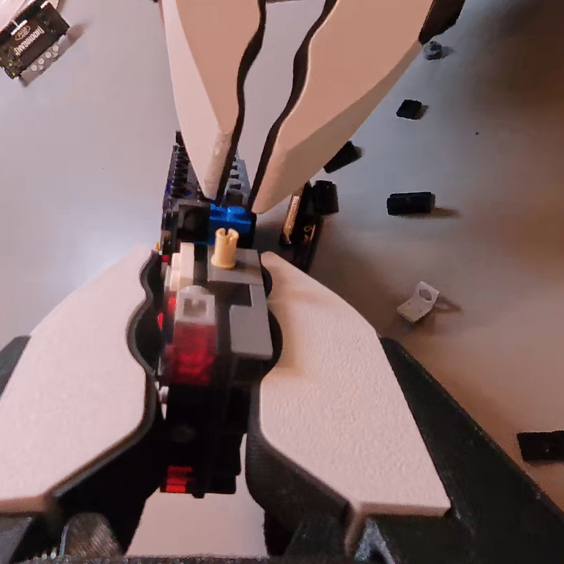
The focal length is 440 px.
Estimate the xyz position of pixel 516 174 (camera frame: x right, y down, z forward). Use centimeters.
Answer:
(8.7, -4.1, 18.9)

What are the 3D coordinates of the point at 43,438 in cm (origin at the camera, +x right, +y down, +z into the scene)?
(-3.8, 2.5, 6.5)

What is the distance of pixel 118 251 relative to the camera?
0.234 metres

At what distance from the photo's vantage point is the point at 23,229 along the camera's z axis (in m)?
0.267

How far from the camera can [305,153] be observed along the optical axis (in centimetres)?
11.7

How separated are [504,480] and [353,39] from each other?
96mm

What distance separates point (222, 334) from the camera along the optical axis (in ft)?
0.282

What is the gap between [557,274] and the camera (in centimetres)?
16.9

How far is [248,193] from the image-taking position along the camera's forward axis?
0.137 m

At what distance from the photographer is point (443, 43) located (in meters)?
0.229

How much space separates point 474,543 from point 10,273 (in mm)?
275

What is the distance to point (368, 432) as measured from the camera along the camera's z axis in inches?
2.98

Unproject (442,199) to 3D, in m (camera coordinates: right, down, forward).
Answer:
(0.062, -0.033, 0.193)

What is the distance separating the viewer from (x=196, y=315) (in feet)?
0.290
